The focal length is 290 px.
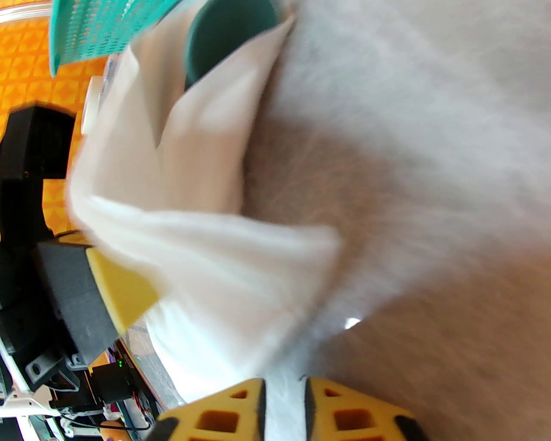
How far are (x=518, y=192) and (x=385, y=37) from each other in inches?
2.12

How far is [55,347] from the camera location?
97 millimetres

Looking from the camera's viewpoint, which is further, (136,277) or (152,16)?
(152,16)

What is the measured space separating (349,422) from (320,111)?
93 mm

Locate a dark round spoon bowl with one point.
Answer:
(228, 38)

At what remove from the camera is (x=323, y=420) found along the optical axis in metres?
0.06

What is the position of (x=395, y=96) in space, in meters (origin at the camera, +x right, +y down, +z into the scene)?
(0.030, -0.036, 0.064)

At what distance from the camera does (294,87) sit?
8.8 centimetres

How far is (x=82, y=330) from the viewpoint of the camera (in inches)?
3.59

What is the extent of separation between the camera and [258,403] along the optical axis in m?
0.07

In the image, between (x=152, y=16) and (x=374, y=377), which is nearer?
(x=374, y=377)

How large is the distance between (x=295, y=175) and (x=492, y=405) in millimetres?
92

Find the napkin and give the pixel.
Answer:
(207,241)

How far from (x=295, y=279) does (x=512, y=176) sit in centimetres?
7.2

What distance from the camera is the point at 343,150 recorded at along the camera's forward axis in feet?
0.26

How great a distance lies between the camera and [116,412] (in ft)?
2.06

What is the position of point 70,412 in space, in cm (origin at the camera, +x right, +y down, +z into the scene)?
(-29.3, 24.4, 25.3)

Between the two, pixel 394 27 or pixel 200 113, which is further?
pixel 200 113

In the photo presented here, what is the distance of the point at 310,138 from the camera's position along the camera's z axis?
8.6 centimetres
